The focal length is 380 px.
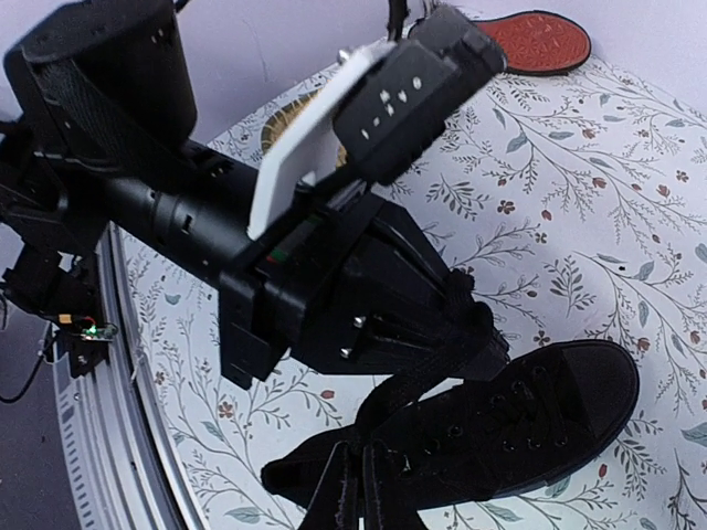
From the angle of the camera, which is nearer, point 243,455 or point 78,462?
point 243,455

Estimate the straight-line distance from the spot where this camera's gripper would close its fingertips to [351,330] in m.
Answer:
0.053

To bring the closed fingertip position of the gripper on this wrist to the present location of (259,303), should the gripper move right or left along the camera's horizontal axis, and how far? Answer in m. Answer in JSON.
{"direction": "left", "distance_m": 0.029}

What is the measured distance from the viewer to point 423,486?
18.2 centimetres

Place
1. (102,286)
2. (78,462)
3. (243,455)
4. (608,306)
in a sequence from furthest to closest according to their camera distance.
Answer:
(102,286) → (78,462) → (243,455) → (608,306)

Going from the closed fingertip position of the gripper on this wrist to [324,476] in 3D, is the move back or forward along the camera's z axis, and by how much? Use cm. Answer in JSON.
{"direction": "back", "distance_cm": 1.9}

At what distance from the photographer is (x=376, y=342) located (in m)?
0.154

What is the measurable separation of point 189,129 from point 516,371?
8.89 inches

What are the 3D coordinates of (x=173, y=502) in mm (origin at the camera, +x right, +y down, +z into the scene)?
(-165, 218, 267)

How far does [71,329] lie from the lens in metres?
0.372

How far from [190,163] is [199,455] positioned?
0.263m

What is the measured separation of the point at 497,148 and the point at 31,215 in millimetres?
399

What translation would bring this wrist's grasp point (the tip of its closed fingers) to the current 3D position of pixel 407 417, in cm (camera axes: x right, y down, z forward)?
(3.1, 4.3, 12.4)

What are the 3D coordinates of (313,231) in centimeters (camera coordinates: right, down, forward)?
(-1.4, -1.1, 12.5)

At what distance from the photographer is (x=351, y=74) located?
8.9cm

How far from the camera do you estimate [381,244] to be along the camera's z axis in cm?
13.1

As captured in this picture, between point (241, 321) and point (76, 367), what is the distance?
41.4cm

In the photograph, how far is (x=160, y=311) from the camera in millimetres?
380

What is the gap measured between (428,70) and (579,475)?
266mm

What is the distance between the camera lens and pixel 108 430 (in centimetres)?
31.7

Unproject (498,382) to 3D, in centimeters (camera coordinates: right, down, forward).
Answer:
(9.1, 7.6, 21.9)

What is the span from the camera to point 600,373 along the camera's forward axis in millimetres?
193

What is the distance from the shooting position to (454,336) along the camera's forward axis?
5.27 inches

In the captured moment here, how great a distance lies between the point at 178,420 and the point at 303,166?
29.8 centimetres

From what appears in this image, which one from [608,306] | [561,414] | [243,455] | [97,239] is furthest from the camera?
[243,455]

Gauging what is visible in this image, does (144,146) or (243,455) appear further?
(243,455)

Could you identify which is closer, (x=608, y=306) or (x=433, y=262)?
(x=433, y=262)
